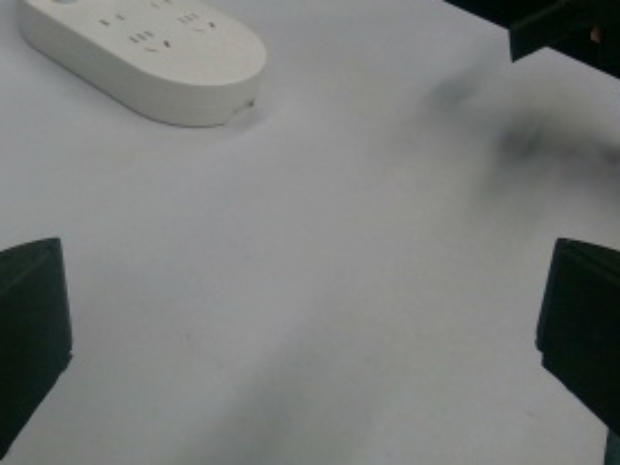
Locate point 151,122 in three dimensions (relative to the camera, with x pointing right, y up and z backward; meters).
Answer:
(-0.093, 0.065, -0.277)

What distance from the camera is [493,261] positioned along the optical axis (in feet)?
0.933

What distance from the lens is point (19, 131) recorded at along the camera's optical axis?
0.796ft

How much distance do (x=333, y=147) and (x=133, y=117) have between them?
0.407 feet

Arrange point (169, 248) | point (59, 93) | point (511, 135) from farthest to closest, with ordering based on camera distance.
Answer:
point (511, 135) → point (59, 93) → point (169, 248)

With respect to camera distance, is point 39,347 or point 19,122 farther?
point 19,122

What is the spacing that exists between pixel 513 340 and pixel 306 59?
24.9 centimetres

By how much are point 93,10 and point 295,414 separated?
26.3cm

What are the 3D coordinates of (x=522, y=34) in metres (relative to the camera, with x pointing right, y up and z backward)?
(0.138, 0.130, -0.331)

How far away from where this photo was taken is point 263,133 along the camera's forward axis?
30.2 centimetres

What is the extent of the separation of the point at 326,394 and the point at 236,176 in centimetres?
12.8

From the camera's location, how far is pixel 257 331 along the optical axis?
0.209 metres

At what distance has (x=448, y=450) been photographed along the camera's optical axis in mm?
200

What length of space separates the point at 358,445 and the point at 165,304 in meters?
0.096

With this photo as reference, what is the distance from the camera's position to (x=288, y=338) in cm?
21.2

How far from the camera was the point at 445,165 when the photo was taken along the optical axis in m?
0.334

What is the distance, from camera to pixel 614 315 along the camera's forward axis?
0.072 m

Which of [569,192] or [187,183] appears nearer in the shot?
[187,183]

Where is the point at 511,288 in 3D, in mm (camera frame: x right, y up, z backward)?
(107, -30, -274)

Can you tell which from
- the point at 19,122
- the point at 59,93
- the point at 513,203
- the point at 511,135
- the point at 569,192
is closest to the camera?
the point at 19,122

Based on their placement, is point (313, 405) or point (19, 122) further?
point (19, 122)

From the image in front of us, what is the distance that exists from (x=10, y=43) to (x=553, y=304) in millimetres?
336

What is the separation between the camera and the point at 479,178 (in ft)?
1.103
